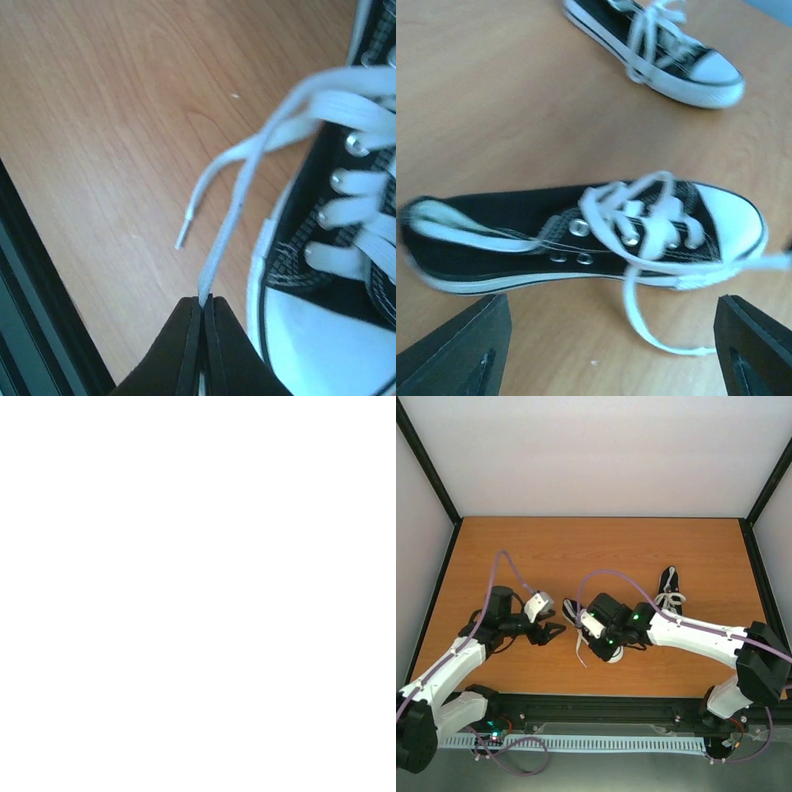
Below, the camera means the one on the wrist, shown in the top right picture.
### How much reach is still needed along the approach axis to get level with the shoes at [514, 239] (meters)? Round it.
0.09 meters

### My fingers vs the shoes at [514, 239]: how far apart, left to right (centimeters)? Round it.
left: 6 centimeters

